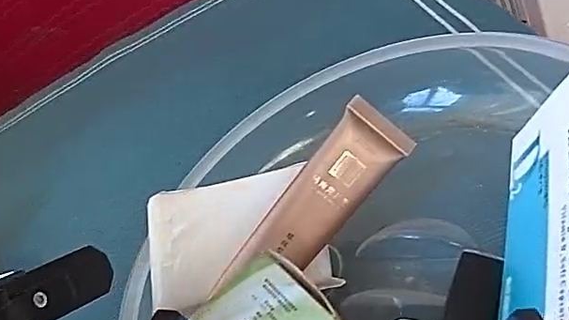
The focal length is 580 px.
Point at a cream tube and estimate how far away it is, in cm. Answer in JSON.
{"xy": [363, 145], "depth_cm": 21.6}
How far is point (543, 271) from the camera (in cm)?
15.5
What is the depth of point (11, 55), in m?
1.17
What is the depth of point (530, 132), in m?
0.20
